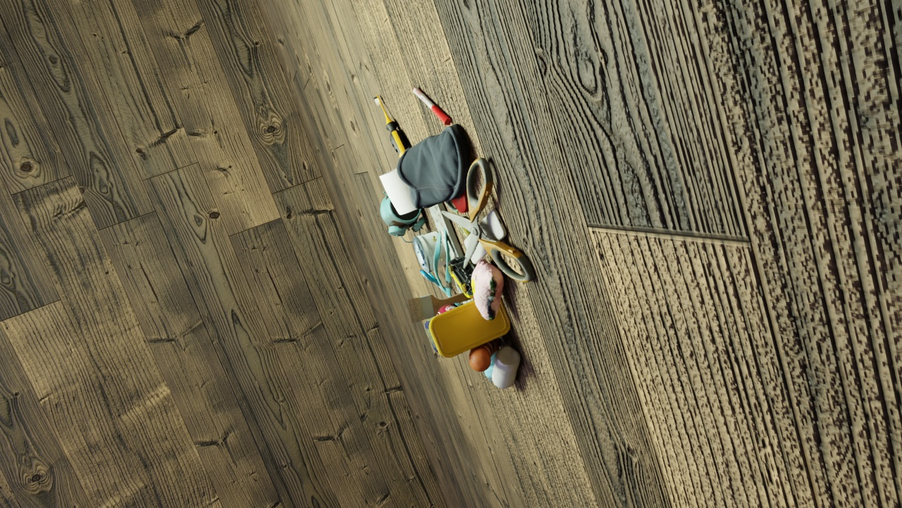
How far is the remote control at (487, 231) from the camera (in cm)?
103.7
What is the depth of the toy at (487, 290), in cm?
108.4
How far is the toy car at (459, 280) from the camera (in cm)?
118.9
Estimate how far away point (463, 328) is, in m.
1.126
